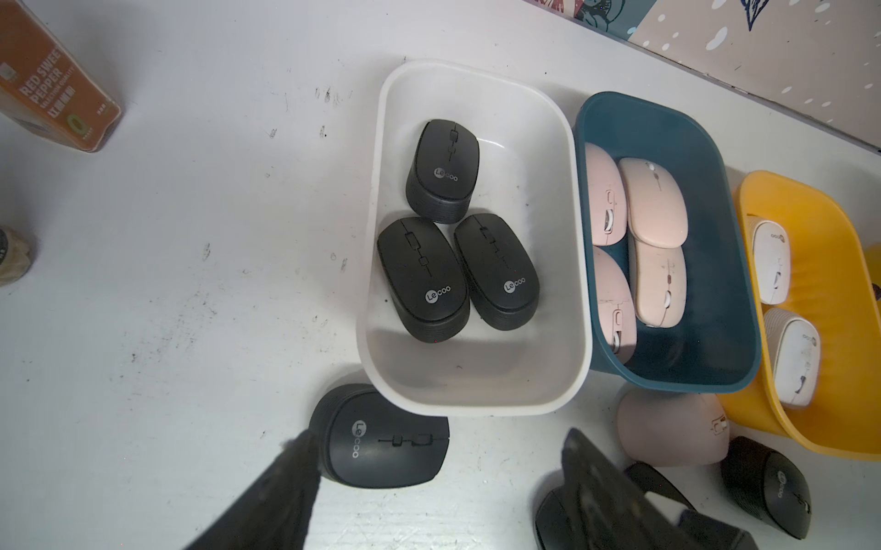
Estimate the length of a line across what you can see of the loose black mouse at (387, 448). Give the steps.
Real size ~ 9.6 cm
Endpoints: (311, 416), (439, 470)
Size in pixels = sqrt((439 - 311)**2 + (470 - 416)**2) = 139 px
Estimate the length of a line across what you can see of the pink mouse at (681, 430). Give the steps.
Real size ~ 9.9 cm
Endpoints: (615, 425), (730, 434)
Size in pixels = sqrt((730 - 615)**2 + (434 - 425)**2) = 115 px
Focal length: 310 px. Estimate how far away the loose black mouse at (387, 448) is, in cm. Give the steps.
Depth = focal length * real size / size in pixels = 310 * 9.6 / 139 = 21.4 cm
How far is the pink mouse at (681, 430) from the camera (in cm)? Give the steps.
Depth = focal length * real size / size in pixels = 310 * 9.9 / 115 = 26.7 cm
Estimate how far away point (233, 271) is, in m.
0.233
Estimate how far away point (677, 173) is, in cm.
33.5
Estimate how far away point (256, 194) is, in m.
0.251
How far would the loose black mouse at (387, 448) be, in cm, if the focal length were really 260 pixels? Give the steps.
Depth = focal length * real size / size in pixels = 260 * 9.6 / 139 = 18.0 cm
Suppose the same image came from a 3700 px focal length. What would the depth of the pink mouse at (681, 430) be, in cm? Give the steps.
Depth = focal length * real size / size in pixels = 3700 * 9.9 / 115 = 318.5 cm
